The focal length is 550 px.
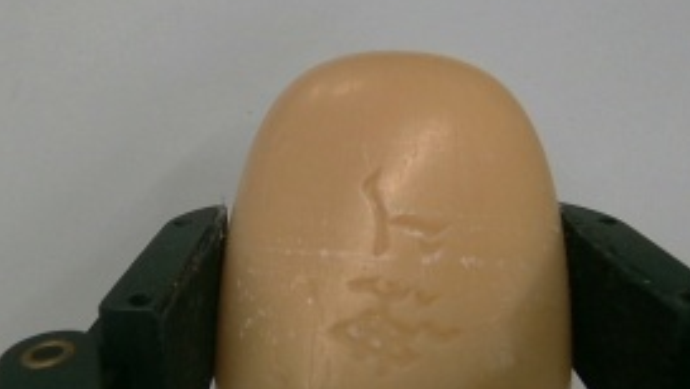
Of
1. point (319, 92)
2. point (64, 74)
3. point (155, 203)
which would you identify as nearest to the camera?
point (319, 92)

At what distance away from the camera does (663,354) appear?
69 mm

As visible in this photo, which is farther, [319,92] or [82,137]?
[82,137]

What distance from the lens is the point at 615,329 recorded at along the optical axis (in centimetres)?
7.9

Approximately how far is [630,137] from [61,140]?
0.181 metres

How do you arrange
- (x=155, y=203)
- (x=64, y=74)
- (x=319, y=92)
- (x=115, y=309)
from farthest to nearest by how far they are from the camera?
(x=64, y=74) → (x=155, y=203) → (x=319, y=92) → (x=115, y=309)

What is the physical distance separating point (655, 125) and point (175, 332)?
16.8 centimetres

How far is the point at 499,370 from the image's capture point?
0.076m

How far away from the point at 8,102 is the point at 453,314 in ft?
0.560

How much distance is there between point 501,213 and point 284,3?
0.145m

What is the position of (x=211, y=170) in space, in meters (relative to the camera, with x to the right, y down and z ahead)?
(-0.041, -0.007, 0.169)

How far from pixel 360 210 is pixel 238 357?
1.11 inches

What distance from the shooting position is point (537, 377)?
7.9cm

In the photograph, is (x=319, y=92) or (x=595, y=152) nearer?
(x=319, y=92)

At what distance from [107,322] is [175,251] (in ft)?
0.056

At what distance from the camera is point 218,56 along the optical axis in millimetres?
190

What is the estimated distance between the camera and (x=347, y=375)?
0.074 metres

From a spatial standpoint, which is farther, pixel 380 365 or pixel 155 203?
pixel 155 203

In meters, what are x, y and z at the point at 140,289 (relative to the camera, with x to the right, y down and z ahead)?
(-0.027, 0.013, 0.071)

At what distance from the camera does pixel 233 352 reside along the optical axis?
81 mm

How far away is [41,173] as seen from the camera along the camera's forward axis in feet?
0.550

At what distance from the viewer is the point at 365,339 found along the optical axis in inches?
2.95

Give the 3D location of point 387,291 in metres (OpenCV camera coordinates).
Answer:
(0.006, 0.014, 0.077)
